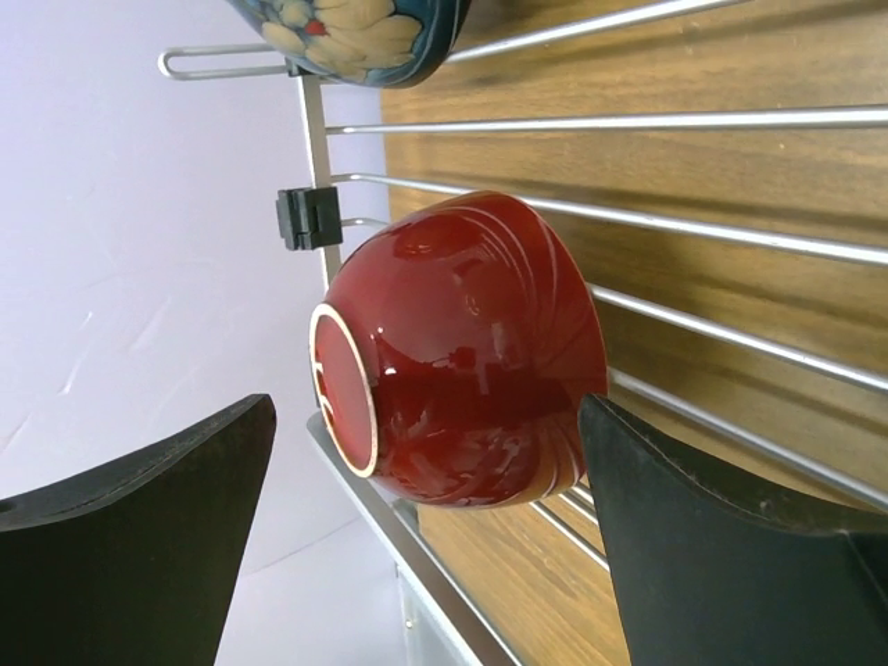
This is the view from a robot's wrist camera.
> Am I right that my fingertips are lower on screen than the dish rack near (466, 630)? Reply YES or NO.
NO.
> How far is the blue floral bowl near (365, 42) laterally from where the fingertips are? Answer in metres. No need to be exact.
Maybe 0.02 m to the left.
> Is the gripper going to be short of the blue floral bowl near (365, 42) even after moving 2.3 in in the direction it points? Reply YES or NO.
YES
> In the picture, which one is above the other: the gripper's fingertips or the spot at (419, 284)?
In the picture, the spot at (419, 284) is above the gripper's fingertips.
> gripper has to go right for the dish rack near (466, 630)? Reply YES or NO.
YES
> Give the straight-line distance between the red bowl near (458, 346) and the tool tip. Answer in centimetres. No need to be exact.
Around 2 cm to the red bowl near (458, 346).
